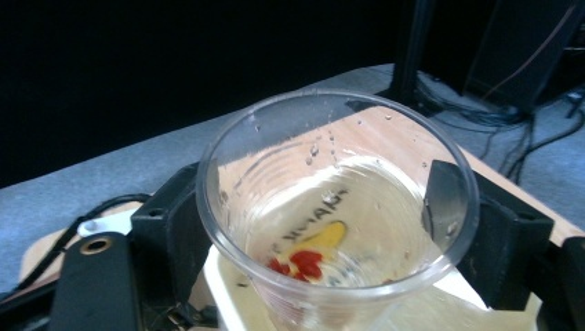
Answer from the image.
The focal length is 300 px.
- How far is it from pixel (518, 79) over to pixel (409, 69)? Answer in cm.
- It comes to 42.4cm.
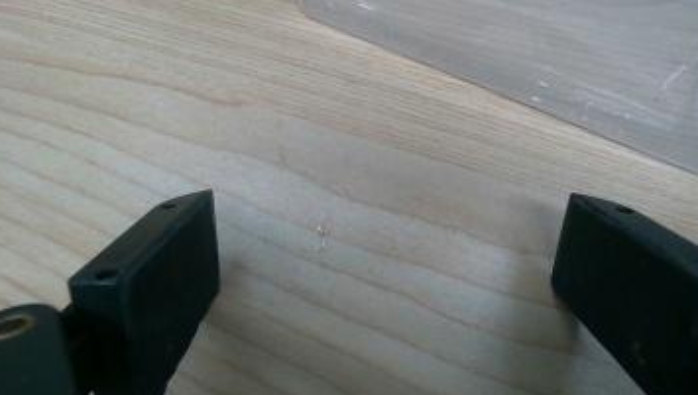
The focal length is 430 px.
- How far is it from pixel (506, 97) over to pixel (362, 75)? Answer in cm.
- It comes to 4.4cm.
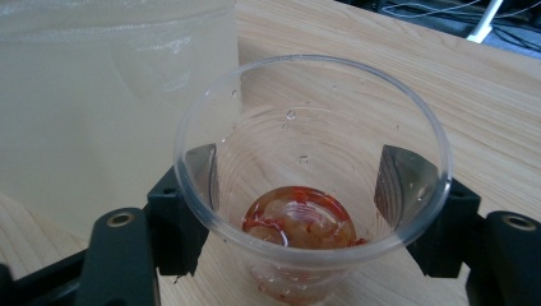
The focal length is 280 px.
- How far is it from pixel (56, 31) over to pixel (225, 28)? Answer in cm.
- It comes to 8.2cm.
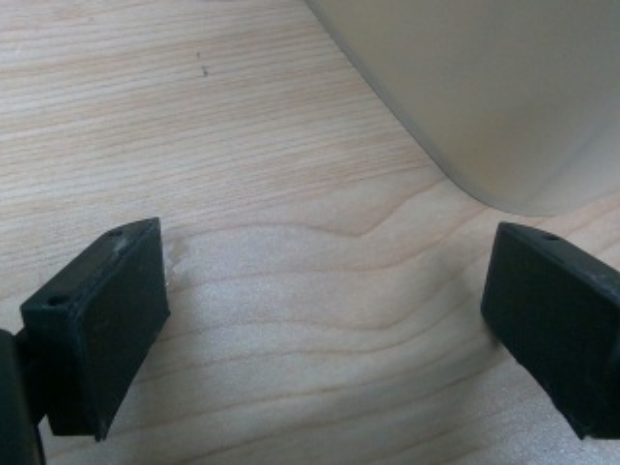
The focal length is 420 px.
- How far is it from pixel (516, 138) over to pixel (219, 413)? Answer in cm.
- It comes to 12.3cm.
